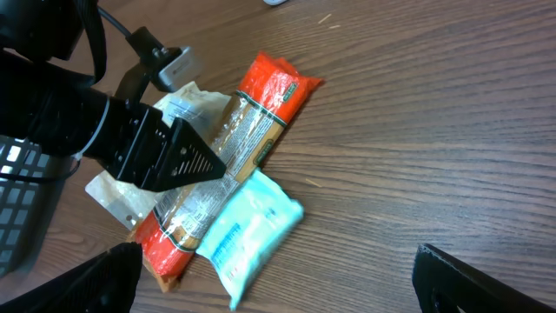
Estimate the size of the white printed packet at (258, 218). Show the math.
Physical span ≈ 11.0 cm
Edges: (218, 273), (281, 187)
Span in the image = sqrt((281 - 218)^2 + (273 - 187)^2) = 107 px
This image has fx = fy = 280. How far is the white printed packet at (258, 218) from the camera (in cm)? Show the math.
Distance from the camera = focal length * physical span / span in the image = 280 * 11.0 / 107 = 28.8 cm
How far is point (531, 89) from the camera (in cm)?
22.3
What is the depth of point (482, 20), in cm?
25.7
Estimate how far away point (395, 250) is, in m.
0.24
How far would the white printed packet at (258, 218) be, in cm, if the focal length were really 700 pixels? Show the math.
Distance from the camera = focal length * physical span / span in the image = 700 * 11.0 / 107 = 72.0 cm
